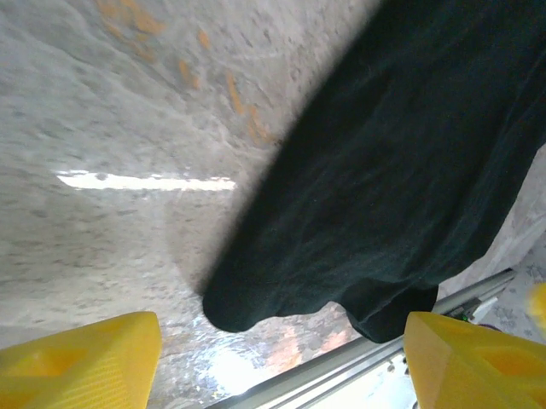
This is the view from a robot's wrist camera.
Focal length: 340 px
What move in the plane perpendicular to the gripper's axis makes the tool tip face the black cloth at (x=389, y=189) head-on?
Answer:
right 0.052 m, then up 0.009 m
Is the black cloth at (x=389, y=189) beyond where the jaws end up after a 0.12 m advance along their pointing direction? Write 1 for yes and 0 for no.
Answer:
0
